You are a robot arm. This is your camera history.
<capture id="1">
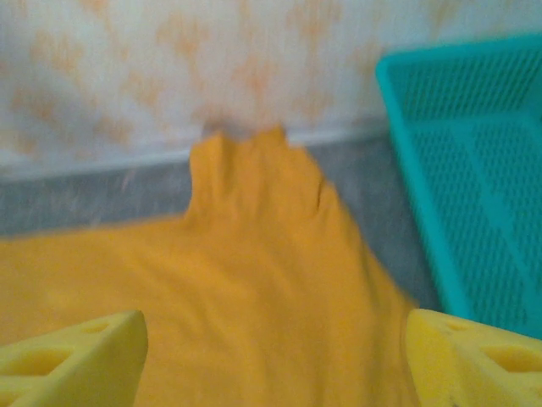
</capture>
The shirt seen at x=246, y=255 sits 0.398 meters from the camera.
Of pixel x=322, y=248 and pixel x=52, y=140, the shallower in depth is pixel x=322, y=248.
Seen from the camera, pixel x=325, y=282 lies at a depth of 0.374 meters.
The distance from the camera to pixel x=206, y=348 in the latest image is 0.352 meters.
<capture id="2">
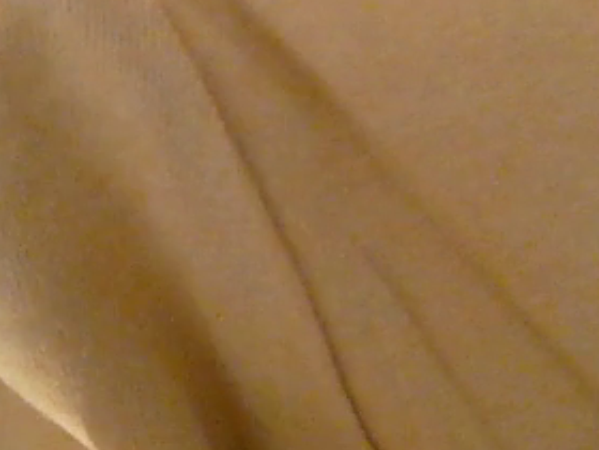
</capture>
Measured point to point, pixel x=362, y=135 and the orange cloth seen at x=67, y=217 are 0.030 meters apart.
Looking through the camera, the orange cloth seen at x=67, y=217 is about 0.080 meters away.
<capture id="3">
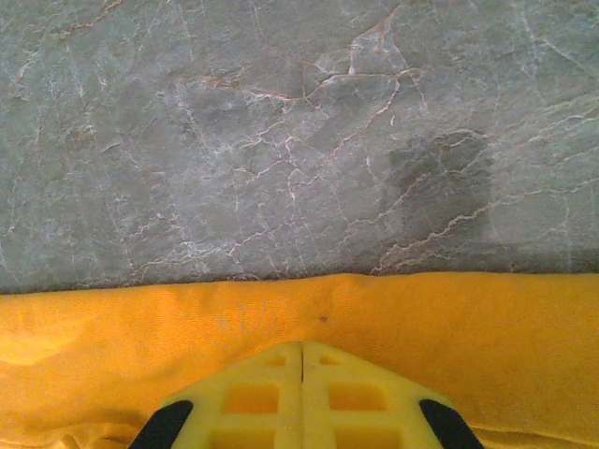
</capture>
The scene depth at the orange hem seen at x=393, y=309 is 0.107 meters.
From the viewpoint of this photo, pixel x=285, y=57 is 0.119 meters away.
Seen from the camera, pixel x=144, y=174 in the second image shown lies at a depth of 0.083 meters.
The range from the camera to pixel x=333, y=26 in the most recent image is 0.112 meters.
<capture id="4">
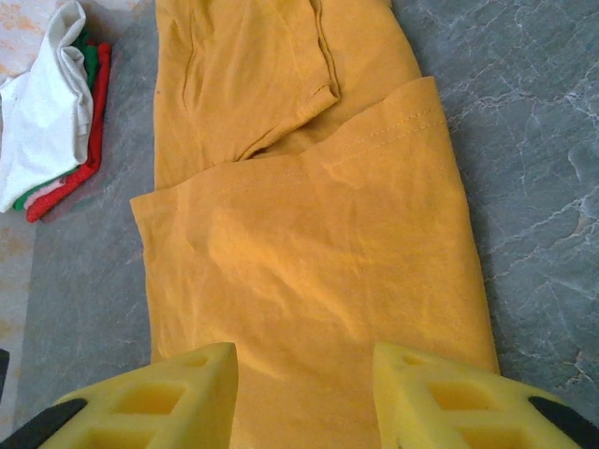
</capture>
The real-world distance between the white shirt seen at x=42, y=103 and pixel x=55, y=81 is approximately 0.044 meters.
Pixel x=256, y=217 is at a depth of 0.224 meters.
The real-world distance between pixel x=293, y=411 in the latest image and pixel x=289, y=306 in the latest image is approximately 0.056 meters.
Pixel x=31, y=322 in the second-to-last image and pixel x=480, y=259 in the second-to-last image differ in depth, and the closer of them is pixel x=480, y=259 in the second-to-last image.
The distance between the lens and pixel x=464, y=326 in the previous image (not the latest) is 0.100 meters.
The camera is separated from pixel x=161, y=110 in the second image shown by 0.083 meters.
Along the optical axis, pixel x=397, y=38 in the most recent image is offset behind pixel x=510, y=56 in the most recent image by 0.026 meters.
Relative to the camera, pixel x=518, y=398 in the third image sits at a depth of 0.094 meters.
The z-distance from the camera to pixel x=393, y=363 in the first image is 0.329 meters.
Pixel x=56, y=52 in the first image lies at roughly 0.358 meters from the camera.
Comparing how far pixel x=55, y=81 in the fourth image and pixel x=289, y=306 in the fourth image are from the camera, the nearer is pixel x=289, y=306 in the fourth image.
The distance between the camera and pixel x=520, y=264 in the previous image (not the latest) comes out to 0.104 meters.
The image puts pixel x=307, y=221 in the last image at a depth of 0.208 meters.
